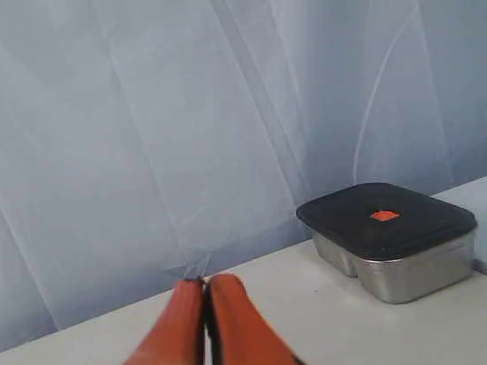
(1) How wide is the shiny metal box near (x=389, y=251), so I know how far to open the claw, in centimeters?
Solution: Approx. 23.8cm
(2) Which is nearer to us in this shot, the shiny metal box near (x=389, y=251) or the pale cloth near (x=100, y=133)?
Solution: The shiny metal box
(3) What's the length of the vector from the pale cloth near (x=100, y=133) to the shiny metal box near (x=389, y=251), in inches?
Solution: Approx. 17.6in
